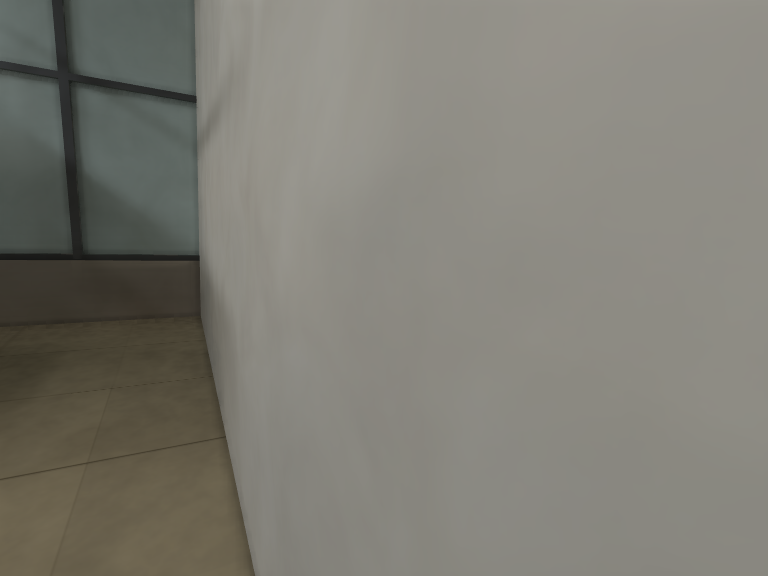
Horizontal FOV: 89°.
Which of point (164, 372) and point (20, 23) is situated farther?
point (20, 23)

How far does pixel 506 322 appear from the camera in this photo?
0.209 meters

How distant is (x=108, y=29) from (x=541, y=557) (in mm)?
3473

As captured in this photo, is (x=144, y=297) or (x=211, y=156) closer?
(x=211, y=156)

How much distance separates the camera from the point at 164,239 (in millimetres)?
2914

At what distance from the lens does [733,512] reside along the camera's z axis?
0.125 metres

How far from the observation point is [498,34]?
0.683 ft

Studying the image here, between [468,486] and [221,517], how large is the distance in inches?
47.83

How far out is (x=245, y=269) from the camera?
100.3 centimetres

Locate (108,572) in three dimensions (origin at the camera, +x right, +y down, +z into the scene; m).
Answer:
(-0.687, 0.710, 0.979)

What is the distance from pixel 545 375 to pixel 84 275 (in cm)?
330.5

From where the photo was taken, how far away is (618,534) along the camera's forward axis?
15.8cm

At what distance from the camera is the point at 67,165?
2540mm

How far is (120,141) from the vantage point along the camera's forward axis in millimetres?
2672

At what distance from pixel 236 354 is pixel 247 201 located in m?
0.506

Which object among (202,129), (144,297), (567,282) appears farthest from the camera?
(144,297)

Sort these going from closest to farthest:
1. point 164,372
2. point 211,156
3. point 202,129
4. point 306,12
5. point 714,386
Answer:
point 714,386, point 306,12, point 211,156, point 164,372, point 202,129

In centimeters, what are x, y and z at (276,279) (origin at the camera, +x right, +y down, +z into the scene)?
(-18.9, -1.5, 69.2)

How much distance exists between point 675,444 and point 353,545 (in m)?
0.368

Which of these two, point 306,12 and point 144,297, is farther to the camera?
point 144,297

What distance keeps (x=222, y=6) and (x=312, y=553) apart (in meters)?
1.546

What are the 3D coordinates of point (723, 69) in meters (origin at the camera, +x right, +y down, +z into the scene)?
(0.107, -0.069, 0.124)

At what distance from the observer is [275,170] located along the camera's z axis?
67.5 cm
